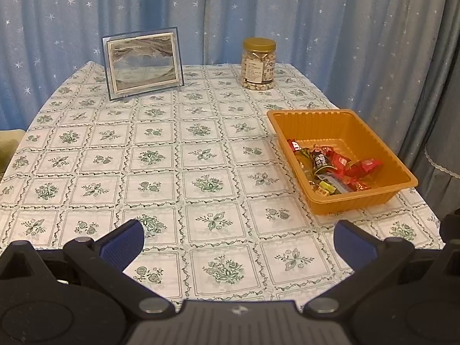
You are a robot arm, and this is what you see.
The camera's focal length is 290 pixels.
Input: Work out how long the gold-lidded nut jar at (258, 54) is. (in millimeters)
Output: About 157 millimeters
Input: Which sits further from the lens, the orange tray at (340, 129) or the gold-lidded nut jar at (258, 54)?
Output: The gold-lidded nut jar
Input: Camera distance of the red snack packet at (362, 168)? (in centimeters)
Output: About 50.2 centimeters
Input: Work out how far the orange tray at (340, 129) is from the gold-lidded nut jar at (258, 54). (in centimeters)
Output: About 32.3 centimeters
